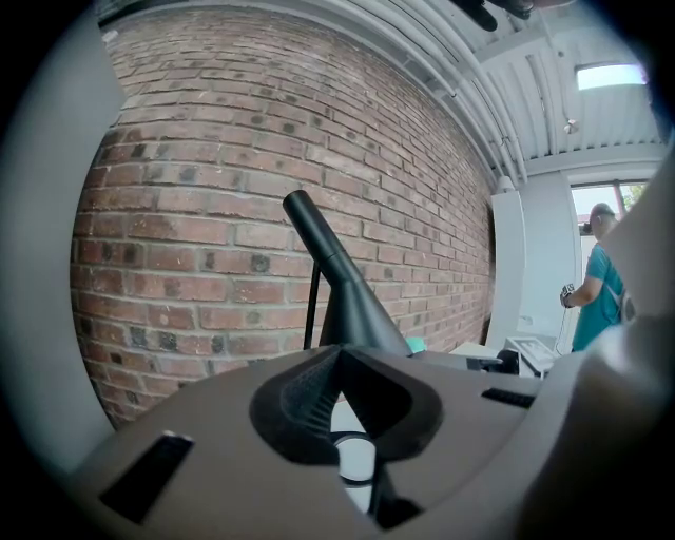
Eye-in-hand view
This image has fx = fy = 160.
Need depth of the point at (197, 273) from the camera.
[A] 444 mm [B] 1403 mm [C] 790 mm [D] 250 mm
D
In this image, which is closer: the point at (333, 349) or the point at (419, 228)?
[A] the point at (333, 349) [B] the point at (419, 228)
A
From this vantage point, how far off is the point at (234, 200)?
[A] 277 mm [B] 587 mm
A
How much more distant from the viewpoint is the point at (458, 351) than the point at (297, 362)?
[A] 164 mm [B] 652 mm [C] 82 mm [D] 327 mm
B
